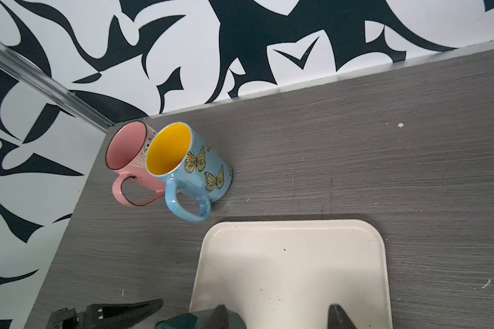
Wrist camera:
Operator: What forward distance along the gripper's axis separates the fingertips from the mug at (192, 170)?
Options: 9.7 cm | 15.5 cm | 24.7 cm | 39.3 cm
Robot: 24.7 cm
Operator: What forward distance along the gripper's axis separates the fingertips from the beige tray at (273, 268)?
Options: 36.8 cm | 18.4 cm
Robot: 18.4 cm
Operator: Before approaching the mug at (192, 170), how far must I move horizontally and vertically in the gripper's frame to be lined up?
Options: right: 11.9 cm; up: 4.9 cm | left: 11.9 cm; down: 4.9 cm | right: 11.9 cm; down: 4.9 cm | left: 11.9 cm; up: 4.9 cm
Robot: left: 11.9 cm; down: 4.9 cm
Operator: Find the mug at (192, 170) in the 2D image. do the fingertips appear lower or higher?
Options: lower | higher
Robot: lower
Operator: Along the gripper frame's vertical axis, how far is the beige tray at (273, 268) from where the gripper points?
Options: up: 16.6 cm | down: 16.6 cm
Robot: down: 16.6 cm
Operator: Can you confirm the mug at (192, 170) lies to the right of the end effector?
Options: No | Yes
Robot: No
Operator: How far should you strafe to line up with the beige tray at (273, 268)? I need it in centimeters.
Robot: Left: 0.4 cm
